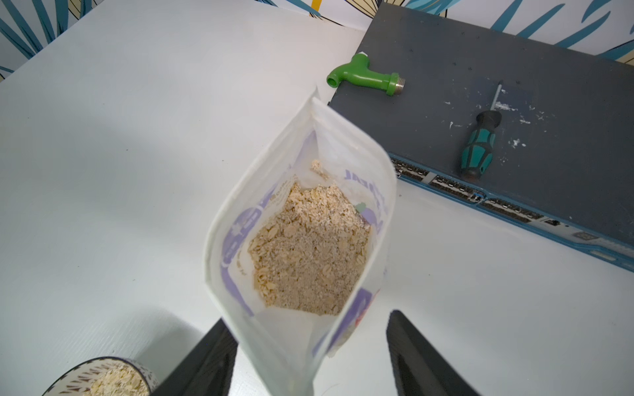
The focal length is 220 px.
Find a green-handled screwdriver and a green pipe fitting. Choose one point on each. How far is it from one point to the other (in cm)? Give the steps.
Green-handled screwdriver: pixel (476, 157), depth ≈ 25.0 cm
Green pipe fitting: pixel (353, 72), depth ≈ 31.5 cm
Difference in the image plane ≈ 17.6 cm
Depth difference = 31.5 − 25.0 = 6.5 cm
Straight-line distance = √(difference in the image plane² + depth difference²) = √(17.6² + 6.5²) = 18.8 cm
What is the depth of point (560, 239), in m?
0.279
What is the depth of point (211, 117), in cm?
37.0
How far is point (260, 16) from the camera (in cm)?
47.2
